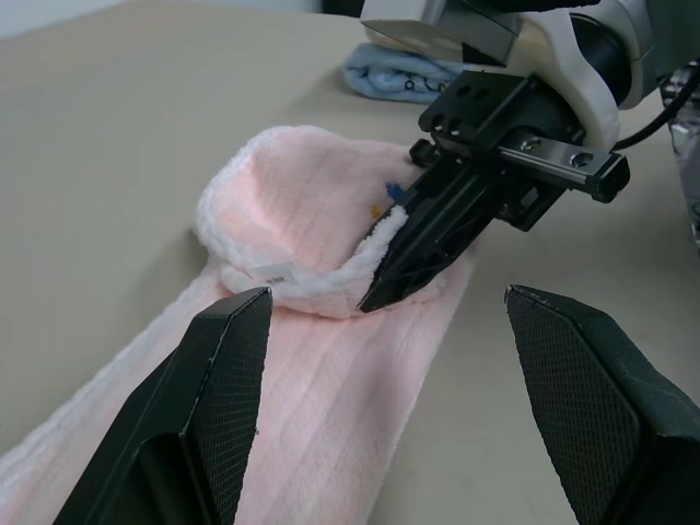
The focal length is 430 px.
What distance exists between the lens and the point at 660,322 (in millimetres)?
195

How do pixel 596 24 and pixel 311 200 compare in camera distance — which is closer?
pixel 596 24

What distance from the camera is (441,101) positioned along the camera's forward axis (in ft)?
0.596

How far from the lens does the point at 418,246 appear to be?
169 millimetres

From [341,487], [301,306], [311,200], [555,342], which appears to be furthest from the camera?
[311,200]

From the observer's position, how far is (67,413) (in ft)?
0.533

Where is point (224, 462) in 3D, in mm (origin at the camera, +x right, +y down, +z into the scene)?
(-20, 32, 69)

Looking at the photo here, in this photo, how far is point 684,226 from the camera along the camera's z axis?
24.7cm

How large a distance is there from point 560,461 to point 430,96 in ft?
1.192

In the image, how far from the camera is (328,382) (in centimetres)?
16.0

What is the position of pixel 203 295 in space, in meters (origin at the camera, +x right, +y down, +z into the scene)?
(-0.069, 0.015, 0.204)

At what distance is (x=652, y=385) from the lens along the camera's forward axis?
6.3cm

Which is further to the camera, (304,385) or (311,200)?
(311,200)

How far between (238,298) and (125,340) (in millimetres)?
124

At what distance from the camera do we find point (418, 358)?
0.178 metres

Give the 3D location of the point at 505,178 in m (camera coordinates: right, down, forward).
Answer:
(0.062, -0.034, 0.170)

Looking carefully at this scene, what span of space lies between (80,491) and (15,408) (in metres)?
0.149

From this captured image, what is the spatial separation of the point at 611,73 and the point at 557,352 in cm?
15.3

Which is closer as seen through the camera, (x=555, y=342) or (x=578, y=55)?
(x=555, y=342)

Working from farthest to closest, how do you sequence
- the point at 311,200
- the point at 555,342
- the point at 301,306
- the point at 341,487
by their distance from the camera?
the point at 311,200
the point at 301,306
the point at 341,487
the point at 555,342

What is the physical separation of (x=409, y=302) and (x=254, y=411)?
4.63 inches

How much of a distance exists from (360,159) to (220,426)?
0.191 metres

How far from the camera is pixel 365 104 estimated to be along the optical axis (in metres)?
0.392
